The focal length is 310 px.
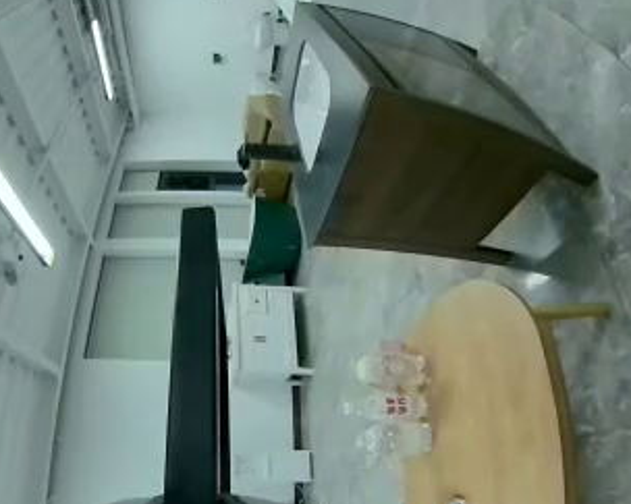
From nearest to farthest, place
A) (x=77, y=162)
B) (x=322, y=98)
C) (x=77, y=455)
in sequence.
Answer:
1. (x=322, y=98)
2. (x=77, y=455)
3. (x=77, y=162)

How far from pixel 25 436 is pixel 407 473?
10.838ft

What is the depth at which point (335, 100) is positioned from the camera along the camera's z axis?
80.6cm

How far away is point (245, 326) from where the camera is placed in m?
3.05

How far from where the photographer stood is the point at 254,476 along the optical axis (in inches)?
92.13

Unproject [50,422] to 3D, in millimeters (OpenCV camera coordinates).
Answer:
(-2584, 1612, 2030)

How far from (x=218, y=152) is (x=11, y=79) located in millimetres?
3449

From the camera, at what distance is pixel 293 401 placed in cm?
313.6

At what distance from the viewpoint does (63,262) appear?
3.06 m

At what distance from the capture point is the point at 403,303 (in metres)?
1.77

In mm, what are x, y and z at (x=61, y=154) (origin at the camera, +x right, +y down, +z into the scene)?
(-2901, -1422, 3069)

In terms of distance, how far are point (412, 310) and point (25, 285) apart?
3.27 m

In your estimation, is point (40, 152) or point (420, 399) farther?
point (40, 152)

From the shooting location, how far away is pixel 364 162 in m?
0.76

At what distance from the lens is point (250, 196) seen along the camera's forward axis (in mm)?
4484

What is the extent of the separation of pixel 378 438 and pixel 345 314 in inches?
70.58

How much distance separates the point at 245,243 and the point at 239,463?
2.84 metres

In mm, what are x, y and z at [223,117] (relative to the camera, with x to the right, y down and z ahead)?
(-1536, -2549, 5720)

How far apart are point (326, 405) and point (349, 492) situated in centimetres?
79.1

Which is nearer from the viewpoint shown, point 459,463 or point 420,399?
point 459,463

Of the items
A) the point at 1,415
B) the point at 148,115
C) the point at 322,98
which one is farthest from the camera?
the point at 148,115

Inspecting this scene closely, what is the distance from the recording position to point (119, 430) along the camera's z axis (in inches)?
93.24

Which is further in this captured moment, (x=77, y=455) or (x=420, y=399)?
(x=77, y=455)
